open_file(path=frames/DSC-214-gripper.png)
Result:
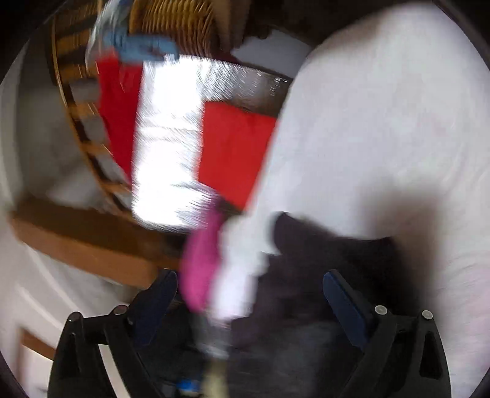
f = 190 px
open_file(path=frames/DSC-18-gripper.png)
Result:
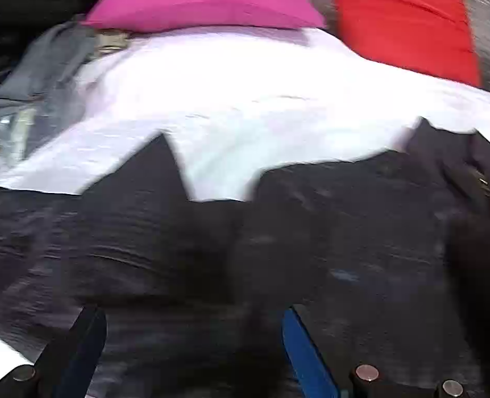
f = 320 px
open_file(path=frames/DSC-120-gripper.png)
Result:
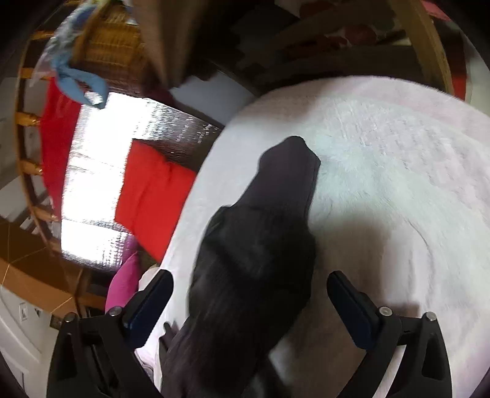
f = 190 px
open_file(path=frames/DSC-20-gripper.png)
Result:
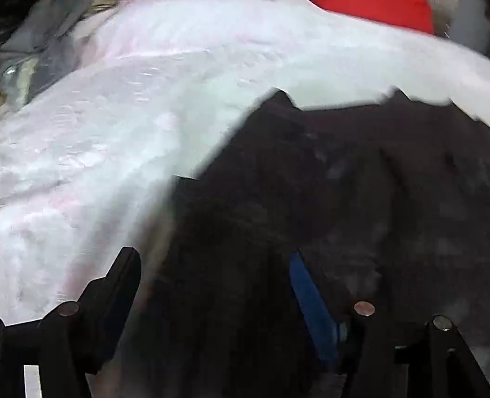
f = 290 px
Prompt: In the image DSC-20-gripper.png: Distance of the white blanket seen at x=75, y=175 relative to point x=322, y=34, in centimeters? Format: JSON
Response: {"value_cm": 48.0}

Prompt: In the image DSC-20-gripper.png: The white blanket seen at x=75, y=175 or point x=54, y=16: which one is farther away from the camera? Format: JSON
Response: {"value": "point x=54, y=16"}

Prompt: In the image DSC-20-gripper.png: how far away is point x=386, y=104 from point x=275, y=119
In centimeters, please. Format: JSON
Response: {"value_cm": 14.8}

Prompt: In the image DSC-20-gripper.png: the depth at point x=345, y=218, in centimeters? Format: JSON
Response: {"value_cm": 15.4}

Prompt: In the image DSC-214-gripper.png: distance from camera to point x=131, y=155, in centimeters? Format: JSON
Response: {"value_cm": 80.9}

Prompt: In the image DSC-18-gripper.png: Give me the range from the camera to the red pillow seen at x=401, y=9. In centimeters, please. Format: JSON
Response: {"value_cm": 62.5}

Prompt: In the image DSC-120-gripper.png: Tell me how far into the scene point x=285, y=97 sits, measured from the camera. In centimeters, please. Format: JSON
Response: {"value_cm": 26.6}

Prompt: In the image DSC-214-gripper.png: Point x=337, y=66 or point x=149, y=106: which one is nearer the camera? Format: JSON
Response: {"value": "point x=337, y=66"}

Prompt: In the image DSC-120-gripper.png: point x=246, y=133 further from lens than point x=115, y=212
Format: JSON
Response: {"value": false}

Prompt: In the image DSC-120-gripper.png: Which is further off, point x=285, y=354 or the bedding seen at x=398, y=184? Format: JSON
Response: {"value": "point x=285, y=354"}

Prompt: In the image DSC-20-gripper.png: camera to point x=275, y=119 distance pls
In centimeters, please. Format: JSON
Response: {"value_cm": 23.5}

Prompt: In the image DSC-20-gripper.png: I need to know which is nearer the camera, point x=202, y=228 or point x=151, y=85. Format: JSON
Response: {"value": "point x=202, y=228"}

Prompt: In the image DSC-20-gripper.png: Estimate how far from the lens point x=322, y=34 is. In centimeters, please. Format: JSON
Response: {"value_cm": 46.5}

